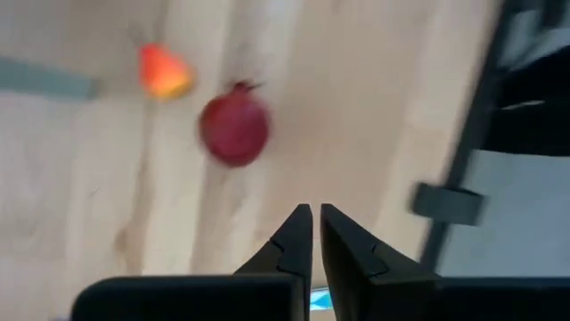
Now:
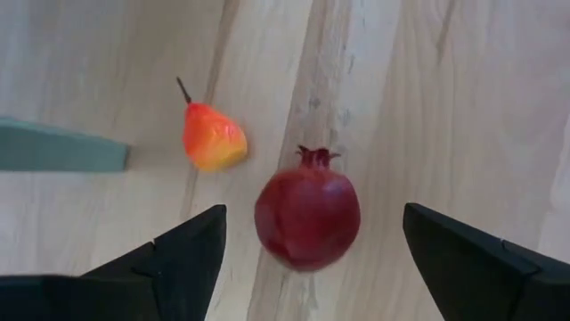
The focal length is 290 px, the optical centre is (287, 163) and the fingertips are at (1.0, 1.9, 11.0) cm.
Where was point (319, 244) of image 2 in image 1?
[239, 144]
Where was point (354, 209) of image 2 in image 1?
[264, 122]
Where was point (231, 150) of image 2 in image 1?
[178, 82]
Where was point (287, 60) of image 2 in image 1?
[219, 13]
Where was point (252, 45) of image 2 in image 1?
out of view
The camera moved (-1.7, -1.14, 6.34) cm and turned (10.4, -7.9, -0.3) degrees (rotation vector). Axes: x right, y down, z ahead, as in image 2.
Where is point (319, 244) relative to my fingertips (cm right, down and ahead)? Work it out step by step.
In image 1: (239, 144)
Lens distortion: small
Without the rotation = (239, 144) rotated by (-10.4, 7.9, 0.3) degrees = (279, 197)
Shift in y = 197 - 244 = -47 px
Pixels from centre = 197 - 163 = 34 px
Depth = (focal length * move down - pixels from centre * move ahead) / shift = (290 * (-1.14) - 34 * 6.34) / (-47) = (-330.6 - 215.56) / (-47) = -546.16 / (-47) = 11.6 cm
Right of the camera = (x - centre x) * depth / focal length = (319 - 287) * 11.6 / 290 = 1.3 cm
Down from the camera = (y - centre y) * depth / focal length = (244 - 163) * 11.6 / 290 = 3.2 cm
From the fingertips = (right, down, depth) - fingertips = (1.3, 3.2, 11.6) - (1.0, 1.9, 11.0) = (0.3, 1.3, 0.6) cm
If I closed now, would that point be between the fingertips? maybe
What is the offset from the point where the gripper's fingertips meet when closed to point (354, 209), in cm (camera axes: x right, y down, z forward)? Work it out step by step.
In image 1: (264, 122)
Lens distortion: small
Without the rotation = (264, 122) rotated by (-10.4, 7.9, 0.3) degrees = (304, 175)
Shift in x = 304 - 354 = -50 px
Pixels from centre = 304 - 287 = 17 px
Depth = (focal length * move right - pixels from centre * move ahead) / shift = (290 * (-1.7) - 17 * 6.34) / (-50) = (-493 - 107.78) / (-50) = -600.78 / (-50) = 12.0 cm
Right of the camera = (x - centre x) * depth / focal length = (354 - 287) * 12.0 / 290 = 2.8 cm
Down from the camera = (y - centre y) * depth / focal length = (209 - 163) * 12.0 / 290 = 1.9 cm
From the fingertips = (right, down, depth) - fingertips = (2.8, 1.9, 12.0) - (1.0, 1.9, 11.0) = (1.8, 0.0, 1.0) cm
If I closed now, would that point be between the fingertips? maybe
